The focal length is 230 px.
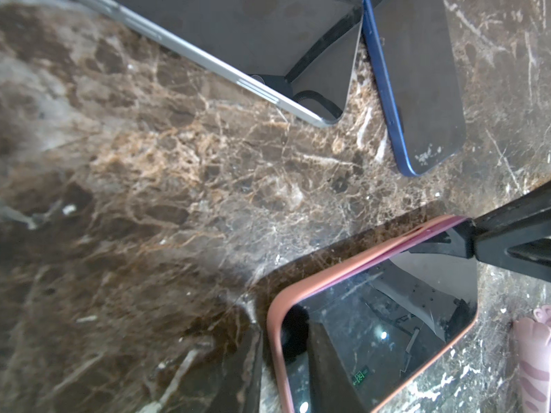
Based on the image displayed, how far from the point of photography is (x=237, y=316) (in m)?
0.096

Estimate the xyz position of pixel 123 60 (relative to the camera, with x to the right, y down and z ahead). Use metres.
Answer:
(-0.050, -0.045, 0.079)

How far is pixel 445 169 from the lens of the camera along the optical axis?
16.0cm

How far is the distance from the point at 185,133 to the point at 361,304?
104mm

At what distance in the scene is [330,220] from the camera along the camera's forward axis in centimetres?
11.6

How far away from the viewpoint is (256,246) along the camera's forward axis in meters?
0.099

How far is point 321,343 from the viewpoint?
0.079m

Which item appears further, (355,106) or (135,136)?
(355,106)

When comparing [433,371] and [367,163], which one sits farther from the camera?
[433,371]

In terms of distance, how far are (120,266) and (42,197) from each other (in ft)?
0.093

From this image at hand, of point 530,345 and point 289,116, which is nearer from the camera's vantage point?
point 289,116

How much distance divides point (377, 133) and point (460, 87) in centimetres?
10.1

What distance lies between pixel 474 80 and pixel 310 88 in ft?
0.554

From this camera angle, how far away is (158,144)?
0.084 meters

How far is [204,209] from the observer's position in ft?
0.296

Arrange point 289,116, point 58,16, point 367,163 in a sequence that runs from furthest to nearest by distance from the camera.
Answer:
point 367,163, point 289,116, point 58,16

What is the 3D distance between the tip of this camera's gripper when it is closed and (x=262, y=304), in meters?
0.016

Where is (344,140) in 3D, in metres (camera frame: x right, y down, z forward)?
(0.037, -0.032, 0.120)

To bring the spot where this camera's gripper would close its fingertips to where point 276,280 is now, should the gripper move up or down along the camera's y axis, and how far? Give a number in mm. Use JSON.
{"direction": "up", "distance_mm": 20}

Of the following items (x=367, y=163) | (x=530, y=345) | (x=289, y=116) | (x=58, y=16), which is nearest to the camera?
(x=58, y=16)

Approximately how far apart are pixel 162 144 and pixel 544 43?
15.79 inches

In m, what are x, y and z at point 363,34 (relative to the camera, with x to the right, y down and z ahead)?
(0.048, -0.088, 0.125)

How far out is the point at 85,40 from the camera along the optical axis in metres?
0.075

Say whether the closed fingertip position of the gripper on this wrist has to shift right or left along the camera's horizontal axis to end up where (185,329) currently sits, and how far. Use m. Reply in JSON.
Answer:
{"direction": "left", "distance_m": 0.036}

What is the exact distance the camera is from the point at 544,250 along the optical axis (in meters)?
0.131

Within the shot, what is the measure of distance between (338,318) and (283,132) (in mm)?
82

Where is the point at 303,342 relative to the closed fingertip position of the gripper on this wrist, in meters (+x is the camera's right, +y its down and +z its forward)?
(0.009, 0.001, 0.001)
